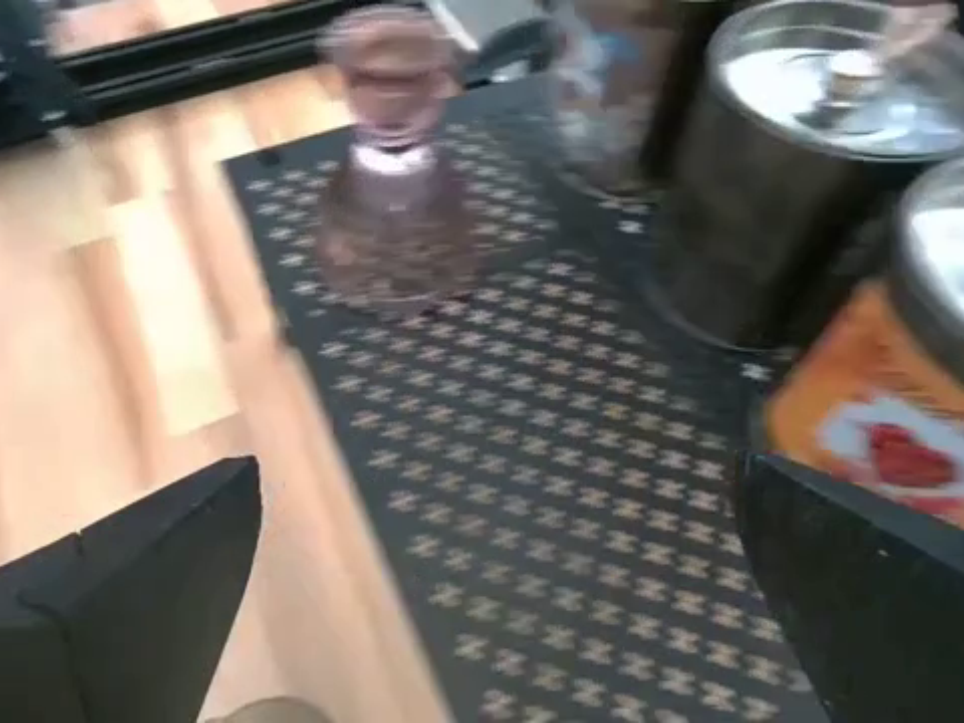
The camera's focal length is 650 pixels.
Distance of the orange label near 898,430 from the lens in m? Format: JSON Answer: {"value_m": 0.163}
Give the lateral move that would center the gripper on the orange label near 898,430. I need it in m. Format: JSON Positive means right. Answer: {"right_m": 0.105}
